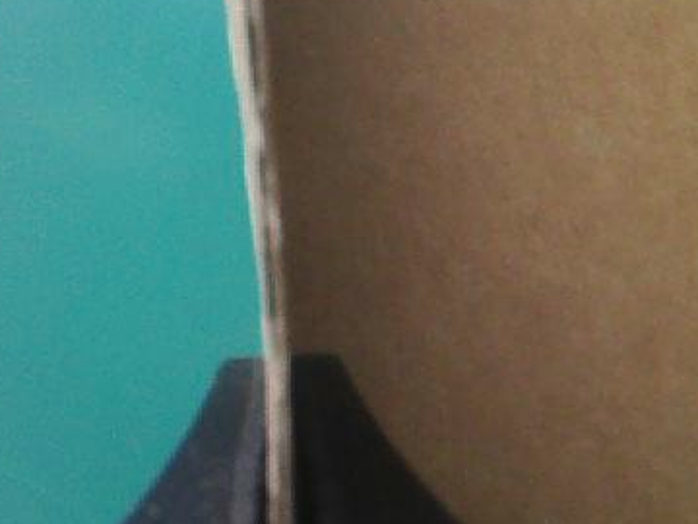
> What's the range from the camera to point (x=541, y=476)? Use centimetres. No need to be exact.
15 centimetres
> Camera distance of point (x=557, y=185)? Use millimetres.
147 millimetres
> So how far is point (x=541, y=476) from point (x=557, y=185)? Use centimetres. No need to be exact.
4 centimetres
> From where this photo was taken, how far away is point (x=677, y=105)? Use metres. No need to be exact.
0.15 metres
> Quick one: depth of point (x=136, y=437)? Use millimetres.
418 millimetres
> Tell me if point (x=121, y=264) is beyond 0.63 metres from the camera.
no
